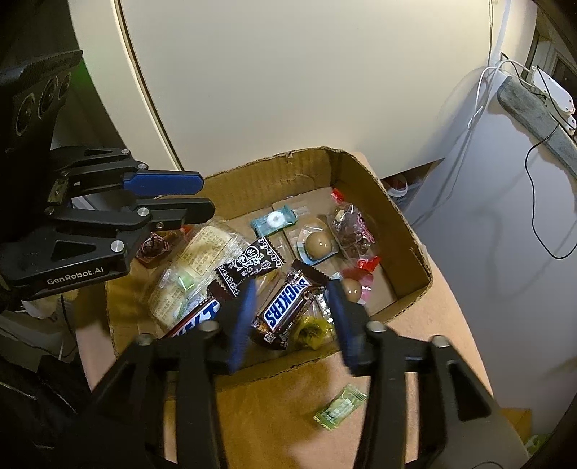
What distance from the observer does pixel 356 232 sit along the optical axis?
0.187 m

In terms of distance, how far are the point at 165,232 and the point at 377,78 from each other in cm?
30.8

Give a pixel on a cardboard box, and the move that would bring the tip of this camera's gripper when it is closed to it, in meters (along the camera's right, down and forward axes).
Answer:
[274,180], offset (-0.016, -0.086, 0.096)

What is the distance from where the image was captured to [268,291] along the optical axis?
0.177 metres

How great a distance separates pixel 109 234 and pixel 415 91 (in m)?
0.403

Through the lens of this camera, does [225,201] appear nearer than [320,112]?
Yes

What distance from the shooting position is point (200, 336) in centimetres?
6.6

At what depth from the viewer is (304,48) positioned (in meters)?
0.167

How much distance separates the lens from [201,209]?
0.129 meters

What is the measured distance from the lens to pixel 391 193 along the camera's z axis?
1.875ft

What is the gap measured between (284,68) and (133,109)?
5.91 inches

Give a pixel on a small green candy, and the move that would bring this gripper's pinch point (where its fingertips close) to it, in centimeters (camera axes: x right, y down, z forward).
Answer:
(341,406), offset (4.3, 11.6, 1.3)

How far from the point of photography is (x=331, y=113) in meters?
0.255

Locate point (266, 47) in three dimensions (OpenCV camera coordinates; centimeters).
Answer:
(-2.1, -16.7, 15.4)

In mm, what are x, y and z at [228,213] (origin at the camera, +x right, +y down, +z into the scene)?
(-64, -17, 230)

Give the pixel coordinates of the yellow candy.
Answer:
(312, 330)

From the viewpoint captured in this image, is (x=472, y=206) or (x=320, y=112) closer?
(x=320, y=112)

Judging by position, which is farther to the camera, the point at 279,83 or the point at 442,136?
the point at 442,136

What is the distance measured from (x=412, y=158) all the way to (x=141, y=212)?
50.4cm

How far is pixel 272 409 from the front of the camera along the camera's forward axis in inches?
5.71
